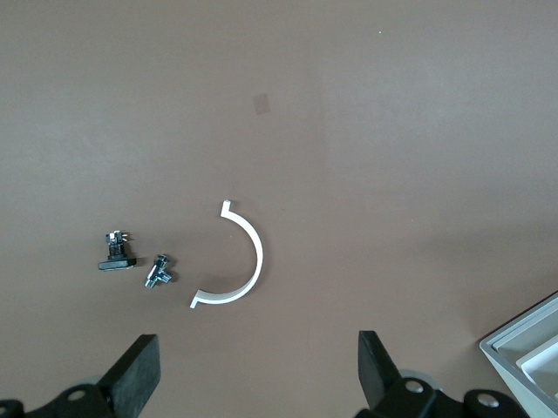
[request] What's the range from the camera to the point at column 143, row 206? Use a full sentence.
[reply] The estimated depth of the point at column 143, row 206 from the camera is 57.1 cm.
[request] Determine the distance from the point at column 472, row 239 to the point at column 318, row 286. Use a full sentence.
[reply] Between the point at column 472, row 239 and the point at column 318, row 286, the distance is 27.4 cm.
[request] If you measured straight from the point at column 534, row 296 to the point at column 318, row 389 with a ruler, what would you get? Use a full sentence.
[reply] The distance of the point at column 534, row 296 from the point at column 318, row 389 is about 41.3 cm.
